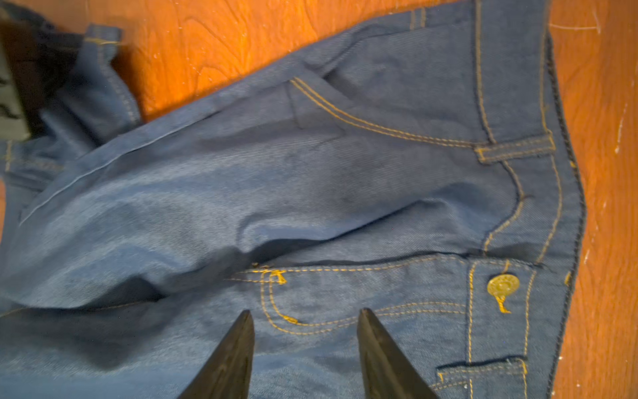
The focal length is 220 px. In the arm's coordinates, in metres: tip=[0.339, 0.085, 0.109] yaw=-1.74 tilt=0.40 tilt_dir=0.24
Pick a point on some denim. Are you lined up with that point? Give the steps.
Denim: pixel (371, 178)
Where the gripper would land: (324, 254)
Offset right in the picture ≈ 0.033 m
Offset up in the picture ≈ 0.055 m
Picture right, in the arm's axes = (cos(yaw), sin(yaw)) = (cos(-1.74), sin(-1.74)) = (-0.168, -0.986)
Picture up, in the arm's axes = (-sin(yaw), cos(yaw)) = (0.986, -0.168)
Move = offset right * picture right + offset up * picture up = 0.033 * (-0.168, -0.986) + 0.055 * (0.986, -0.168) = (0.049, -0.042) m
New position = tip + move = (0.339, 0.085) + (0.049, -0.042) = (0.388, 0.043) m
Distance to move = sqrt(0.049^2 + (-0.042)^2) = 0.065 m
Lined up (within 0.02 m)? 0.065 >= 0.02, so no
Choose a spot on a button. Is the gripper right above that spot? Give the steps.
Button: pixel (503, 284)
Where the gripper would land: (324, 254)
Offset right in the picture ≈ 0.131 m
Offset up in the picture ≈ -0.018 m
Picture right, in the arm's axes = (cos(yaw), sin(yaw)) = (cos(-1.74), sin(-1.74)) = (-0.168, -0.986)
Picture up, in the arm's axes = (-sin(yaw), cos(yaw)) = (0.986, -0.168)
Move = offset right * picture right + offset up * picture up = 0.131 * (-0.168, -0.986) + (-0.018) * (0.986, -0.168) = (-0.040, -0.126) m
New position = tip + move = (0.339, 0.085) + (-0.040, -0.126) = (0.299, -0.041) m
Distance to move = sqrt((-0.040)^2 + (-0.126)^2) = 0.132 m
Lined up (within 0.02 m)? 0.132 >= 0.02, so no
